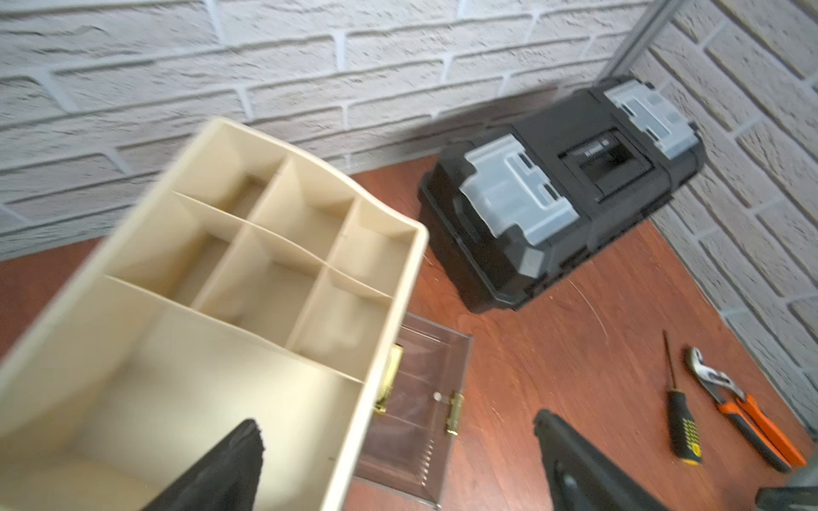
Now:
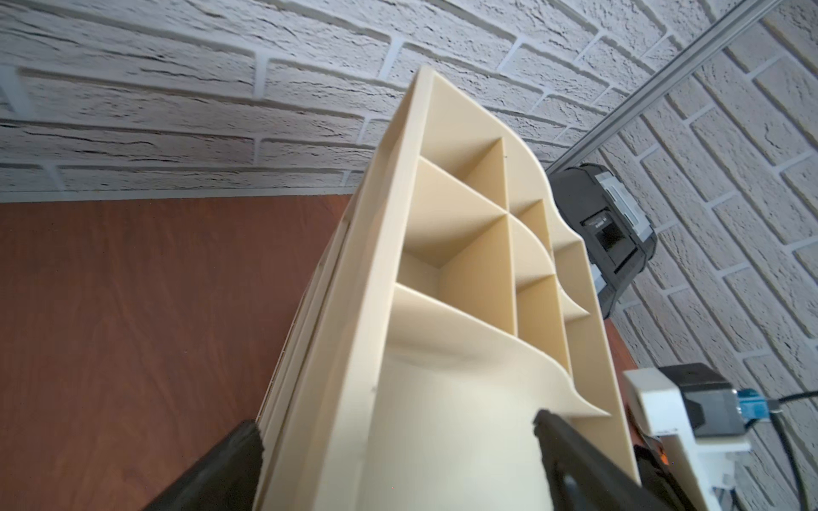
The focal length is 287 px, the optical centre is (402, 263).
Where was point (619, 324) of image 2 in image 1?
[690, 255]
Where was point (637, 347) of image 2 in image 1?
[718, 282]
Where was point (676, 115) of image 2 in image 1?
out of view
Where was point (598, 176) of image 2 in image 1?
[611, 92]
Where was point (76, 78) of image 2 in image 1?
[149, 142]
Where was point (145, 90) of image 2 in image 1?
[185, 137]
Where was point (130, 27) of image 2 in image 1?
[162, 102]
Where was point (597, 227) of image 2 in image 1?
[587, 155]
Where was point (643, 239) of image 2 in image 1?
[672, 154]
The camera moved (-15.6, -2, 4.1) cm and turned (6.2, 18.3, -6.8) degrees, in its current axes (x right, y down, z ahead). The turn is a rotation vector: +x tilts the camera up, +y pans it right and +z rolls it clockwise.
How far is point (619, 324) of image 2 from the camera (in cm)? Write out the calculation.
Same point in image 1: (690, 255)
Lens distortion: small
With the camera's turn undone = (690, 255) rotated by (-6.2, -18.3, 6.8) degrees = (546, 307)
Disparity in x = 546 - 619 = -73 px
Pixels from centre = 546 - 402 = 144 px
Depth = (focal length · move right - pixels from centre · move ahead) / disparity = (287 · (-15.6) - 144 · 4.1) / (-73) = (-4477.2 - 590.4) / (-73) = -5067.6 / (-73) = 69.4 cm
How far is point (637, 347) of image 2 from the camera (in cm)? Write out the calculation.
Same point in image 1: (718, 282)
Lens distortion: small
With the camera's turn undone = (718, 282) rotated by (-6.2, -18.3, 6.8) degrees = (563, 330)
Disparity in x = 563 - 637 = -74 px
Pixels from centre = 563 - 402 = 161 px
Depth = (focal length · move right - pixels from centre · move ahead) / disparity = (287 · (-15.6) - 161 · 4.1) / (-74) = (-4477.2 - 660.1) / (-74) = -5137.3 / (-74) = 69.4 cm
